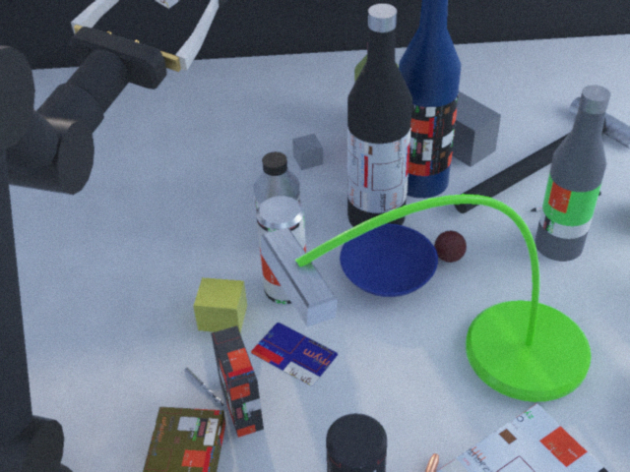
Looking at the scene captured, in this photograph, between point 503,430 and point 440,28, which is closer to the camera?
point 503,430

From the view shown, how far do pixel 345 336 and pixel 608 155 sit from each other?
1.617 ft

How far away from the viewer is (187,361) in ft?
3.123

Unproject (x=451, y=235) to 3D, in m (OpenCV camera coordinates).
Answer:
(0.166, -0.001, 1.026)

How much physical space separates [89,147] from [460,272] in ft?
1.547

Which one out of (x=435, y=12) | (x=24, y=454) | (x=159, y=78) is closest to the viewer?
(x=24, y=454)

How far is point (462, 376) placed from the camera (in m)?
0.926

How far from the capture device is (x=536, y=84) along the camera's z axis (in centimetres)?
131.5

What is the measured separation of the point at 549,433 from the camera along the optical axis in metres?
0.809

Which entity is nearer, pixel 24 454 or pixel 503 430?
pixel 24 454

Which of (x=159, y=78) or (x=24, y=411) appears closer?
(x=24, y=411)

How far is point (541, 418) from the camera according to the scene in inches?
32.33

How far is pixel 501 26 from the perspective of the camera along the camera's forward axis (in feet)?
4.536

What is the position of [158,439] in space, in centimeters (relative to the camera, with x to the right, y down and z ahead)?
(-15.8, 20.6, 85.2)

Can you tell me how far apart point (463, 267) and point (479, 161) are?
8.24 inches

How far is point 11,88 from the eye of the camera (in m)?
0.593

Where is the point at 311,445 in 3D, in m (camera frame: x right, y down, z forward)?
(-0.004, 0.217, 0.870)

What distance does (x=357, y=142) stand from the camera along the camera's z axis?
0.993m

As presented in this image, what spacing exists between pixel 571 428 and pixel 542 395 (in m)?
0.043

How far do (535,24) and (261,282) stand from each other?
685mm

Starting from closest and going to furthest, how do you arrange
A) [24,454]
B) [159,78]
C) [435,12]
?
[24,454]
[159,78]
[435,12]

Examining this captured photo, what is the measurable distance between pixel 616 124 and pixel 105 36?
0.723 meters

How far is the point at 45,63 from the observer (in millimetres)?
1379
